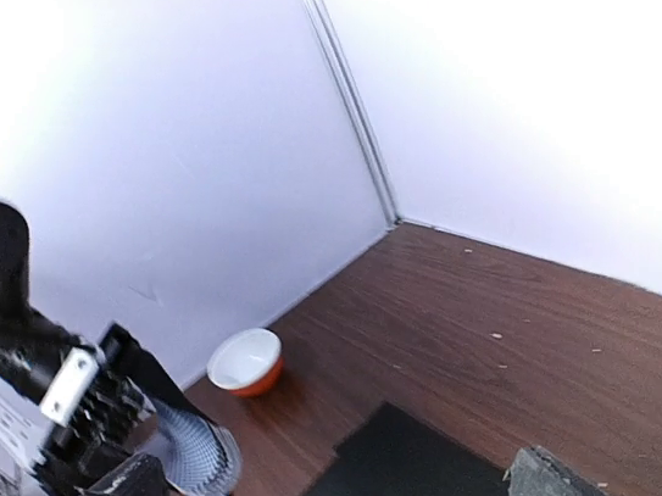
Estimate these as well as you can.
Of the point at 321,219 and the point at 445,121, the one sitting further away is the point at 321,219.
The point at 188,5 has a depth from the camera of fifty-nine centimetres.
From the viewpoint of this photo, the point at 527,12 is forty-two centimetres away.
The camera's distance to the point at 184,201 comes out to sixty-eight centimetres.
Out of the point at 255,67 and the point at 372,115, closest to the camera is the point at 255,67.
